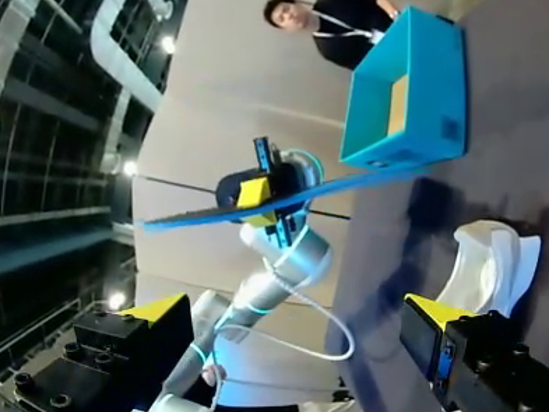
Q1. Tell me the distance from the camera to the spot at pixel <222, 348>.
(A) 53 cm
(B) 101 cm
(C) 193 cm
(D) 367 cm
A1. C

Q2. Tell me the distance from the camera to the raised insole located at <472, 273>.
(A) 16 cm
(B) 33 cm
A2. B

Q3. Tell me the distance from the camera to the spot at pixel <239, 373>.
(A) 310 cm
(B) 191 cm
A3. B

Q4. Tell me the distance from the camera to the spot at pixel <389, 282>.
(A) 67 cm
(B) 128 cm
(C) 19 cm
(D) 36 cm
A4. A

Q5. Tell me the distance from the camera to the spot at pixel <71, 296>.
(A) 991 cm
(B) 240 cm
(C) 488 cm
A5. C

